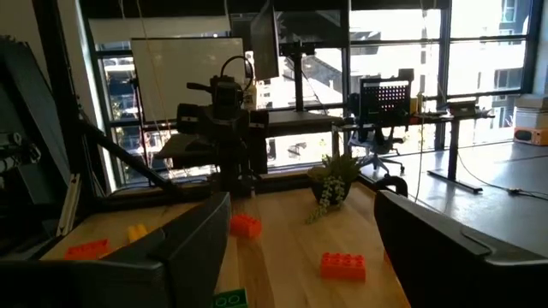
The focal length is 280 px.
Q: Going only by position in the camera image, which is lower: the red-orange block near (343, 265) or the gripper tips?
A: the red-orange block near (343, 265)
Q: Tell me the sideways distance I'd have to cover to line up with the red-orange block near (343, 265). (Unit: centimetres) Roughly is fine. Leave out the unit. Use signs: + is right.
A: 8
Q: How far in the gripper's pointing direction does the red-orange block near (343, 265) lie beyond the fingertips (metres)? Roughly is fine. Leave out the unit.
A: 0.22
